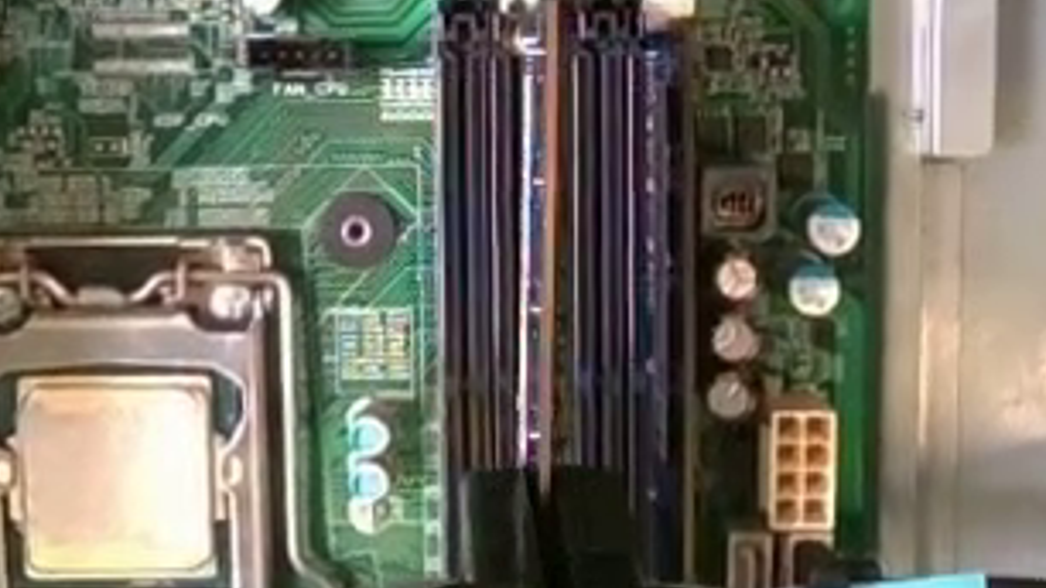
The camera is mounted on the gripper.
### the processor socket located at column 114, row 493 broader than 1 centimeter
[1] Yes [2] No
1

